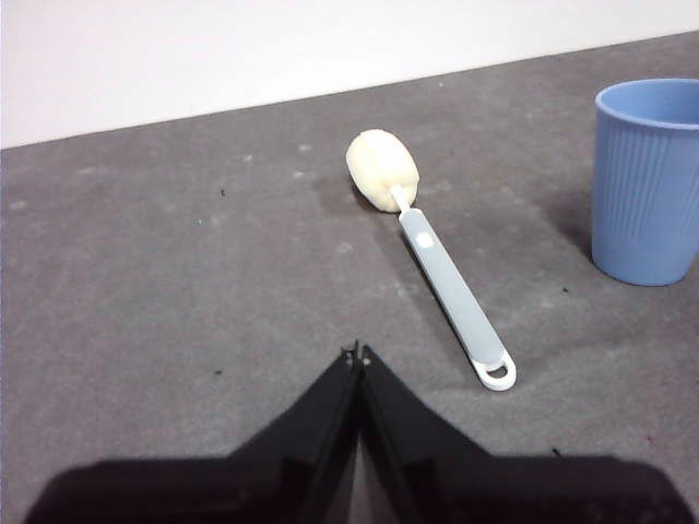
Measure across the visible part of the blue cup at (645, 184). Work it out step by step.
Physical span ~ 12.5 cm
Endpoints: (645, 80), (645, 285)
Span in pixels = 285 - 80 = 205 px
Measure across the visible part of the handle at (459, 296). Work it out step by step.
Physical span ~ 1.8 cm
Endpoints: (443, 306), (470, 291)
Span in pixels = sqrt((470 - 443)**2 + (306 - 291)**2) = 31 px
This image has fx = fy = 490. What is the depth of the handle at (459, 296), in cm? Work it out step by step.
Depth = focal length * physical span / span in pixels = 490 * 1.8 / 31 = 28.5 cm
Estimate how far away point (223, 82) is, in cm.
67.0
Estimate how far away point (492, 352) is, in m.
0.26
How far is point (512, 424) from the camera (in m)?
0.24
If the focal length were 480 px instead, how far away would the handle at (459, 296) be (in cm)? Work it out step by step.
Depth = focal length * physical span / span in pixels = 480 * 1.8 / 31 = 27.9 cm
